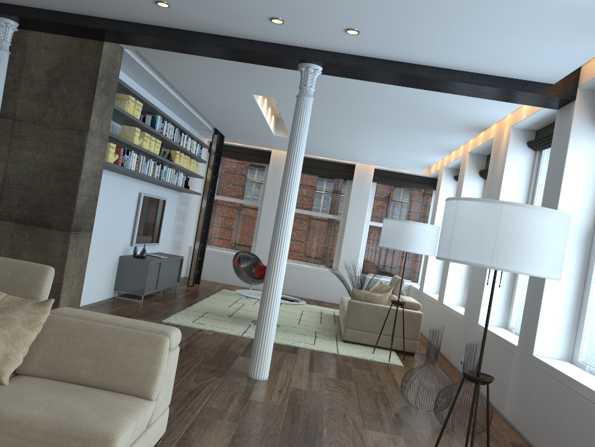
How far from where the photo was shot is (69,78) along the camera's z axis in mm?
5676

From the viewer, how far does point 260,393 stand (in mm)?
4782

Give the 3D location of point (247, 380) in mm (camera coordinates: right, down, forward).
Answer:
(-444, 1396, 5127)

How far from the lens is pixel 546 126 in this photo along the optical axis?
6.46 meters

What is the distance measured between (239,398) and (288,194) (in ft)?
5.97

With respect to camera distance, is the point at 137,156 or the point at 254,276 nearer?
the point at 137,156

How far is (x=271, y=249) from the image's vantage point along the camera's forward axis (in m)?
5.26

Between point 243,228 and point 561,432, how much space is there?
9179 mm

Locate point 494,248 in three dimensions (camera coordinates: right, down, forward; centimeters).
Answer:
(105, 13, 309)

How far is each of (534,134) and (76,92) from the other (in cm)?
507

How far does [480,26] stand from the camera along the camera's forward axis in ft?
13.3

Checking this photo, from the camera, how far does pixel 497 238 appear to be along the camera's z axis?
122 inches

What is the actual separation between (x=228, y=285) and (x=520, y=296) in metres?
6.97

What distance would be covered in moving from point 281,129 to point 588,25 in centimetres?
694

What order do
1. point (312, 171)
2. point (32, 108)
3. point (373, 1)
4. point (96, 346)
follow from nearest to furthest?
1. point (96, 346)
2. point (373, 1)
3. point (32, 108)
4. point (312, 171)

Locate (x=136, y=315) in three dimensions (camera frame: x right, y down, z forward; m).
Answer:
(-2.02, 1.16, 7.19)

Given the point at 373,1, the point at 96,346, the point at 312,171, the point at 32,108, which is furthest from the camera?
the point at 312,171

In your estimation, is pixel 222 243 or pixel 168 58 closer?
pixel 168 58

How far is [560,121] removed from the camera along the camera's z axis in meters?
5.28

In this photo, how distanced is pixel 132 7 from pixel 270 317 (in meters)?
2.92

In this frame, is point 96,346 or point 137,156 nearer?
point 96,346

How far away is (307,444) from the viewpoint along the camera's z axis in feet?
12.5

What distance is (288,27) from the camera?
184 inches
